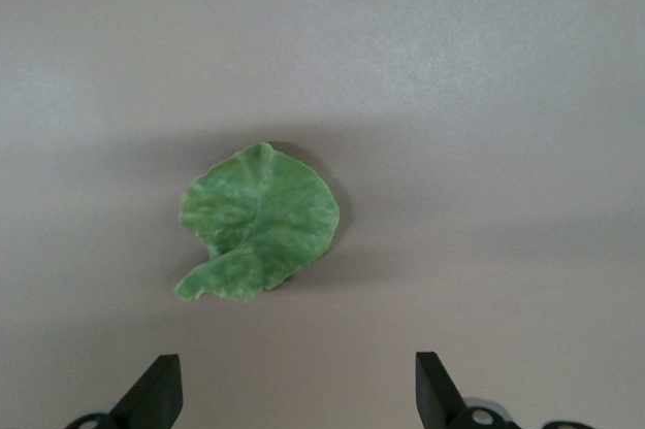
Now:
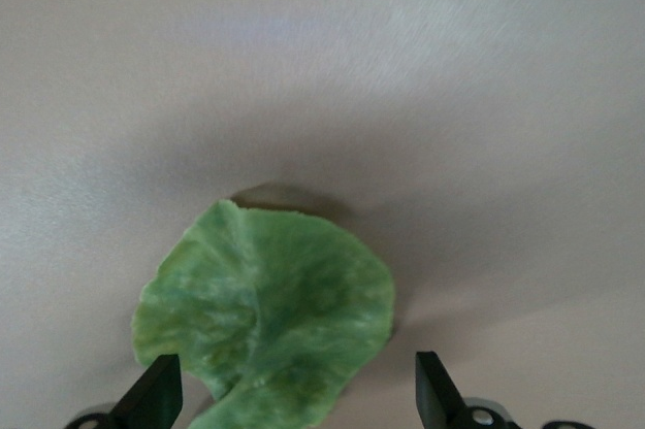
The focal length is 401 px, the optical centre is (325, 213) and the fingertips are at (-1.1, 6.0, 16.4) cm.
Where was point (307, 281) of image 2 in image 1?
[291, 203]
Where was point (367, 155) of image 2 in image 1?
[348, 143]
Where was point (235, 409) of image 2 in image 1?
[228, 262]
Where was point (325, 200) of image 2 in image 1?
[318, 161]
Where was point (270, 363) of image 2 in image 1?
[256, 243]
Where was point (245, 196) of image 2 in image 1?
[275, 145]
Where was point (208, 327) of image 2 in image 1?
[227, 213]
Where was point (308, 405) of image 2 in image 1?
[268, 275]
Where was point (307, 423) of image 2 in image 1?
[264, 285]
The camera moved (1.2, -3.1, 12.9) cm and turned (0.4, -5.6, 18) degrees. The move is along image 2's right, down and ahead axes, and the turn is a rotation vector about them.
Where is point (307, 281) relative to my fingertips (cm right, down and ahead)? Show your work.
Same point in image 1: (291, 203)
Lens distortion: small
With the camera's turn undone = (291, 203) rotated by (-0.4, 5.6, -18) degrees = (329, 211)
Disparity in y = 211 - 281 = -70 px
Pixels from centre = 211 - 213 = -2 px
Depth = (focal length · move down - pixels from centre · move ahead) / disparity = (401 · (-3.1) - (-2) · 12.9) / (-70) = (-1243.1 - (-25.8)) / (-70) = -1217.3 / (-70) = 17.4 cm
Right of the camera = (x - centre x) · depth / focal length = (307 - 325) · 17.4 / 401 = -0.8 cm
Down from the camera = (y - centre y) · depth / focal length = (281 - 213) · 17.4 / 401 = 3.0 cm
From the fingertips = (right, down, depth) - fingertips = (-0.8, 3.0, 17.4) - (-1.1, 6.0, 16.4) = (0.3, -3.0, 1.0) cm
Between the fingers? no
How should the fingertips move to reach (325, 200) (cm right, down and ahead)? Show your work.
Same point in image 1: (318, 161)
Lens distortion: small
With the camera's turn undone = (318, 161) rotated by (-0.4, 5.6, -18) degrees = (341, 162)
Disparity in y = 162 - 200 = -38 px
Pixels from centre = 162 - 213 = -51 px
Depth = (focal length · move down - pixels from centre · move ahead) / disparity = (401 · (-3.1) - (-51) · 12.9) / (-38) = (-1243.1 - (-657.9)) / (-38) = -585.2 / (-38) = 15.4 cm
Right of the camera = (x - centre x) · depth / focal length = (325 - 325) · 15.4 / 401 = 0.0 cm
Down from the camera = (y - centre y) · depth / focal length = (200 - 213) · 15.4 / 401 = -0.5 cm
From the fingertips = (right, down, depth) - fingertips = (0.0, -0.5, 15.4) - (-1.1, 6.0, 16.4) = (1.1, -6.5, -1.0) cm
Between the fingers? no
